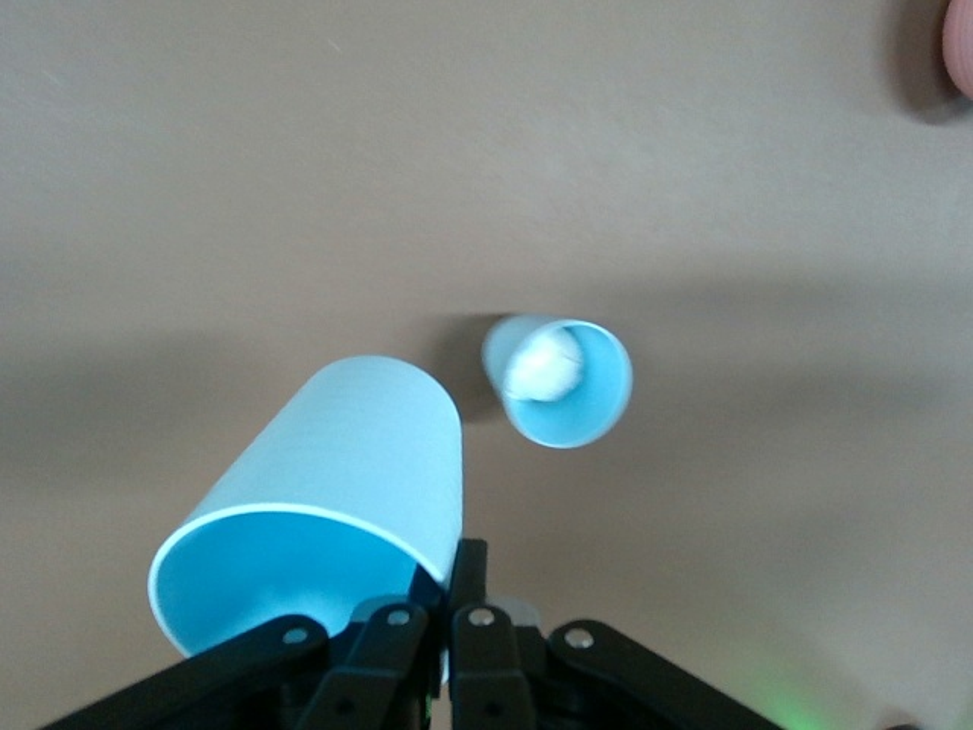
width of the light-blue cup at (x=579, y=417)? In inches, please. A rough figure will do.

about 4 in

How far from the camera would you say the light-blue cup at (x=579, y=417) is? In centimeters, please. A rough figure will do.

about 38 cm

